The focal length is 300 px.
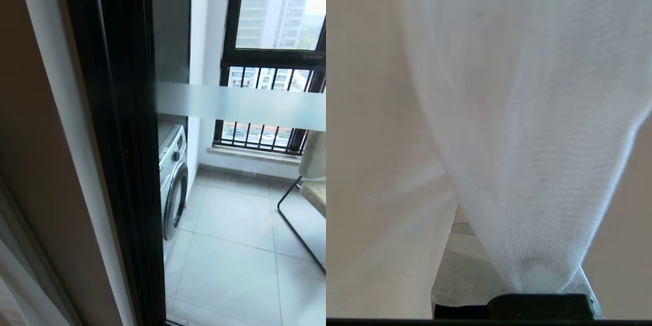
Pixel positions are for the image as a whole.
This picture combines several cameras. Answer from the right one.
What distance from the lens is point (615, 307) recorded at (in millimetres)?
246

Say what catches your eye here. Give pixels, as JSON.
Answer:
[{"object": "sheer white curtain", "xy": [534, 150]}]

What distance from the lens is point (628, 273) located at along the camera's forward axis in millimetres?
230

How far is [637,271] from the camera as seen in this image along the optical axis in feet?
0.74

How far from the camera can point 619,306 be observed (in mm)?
244
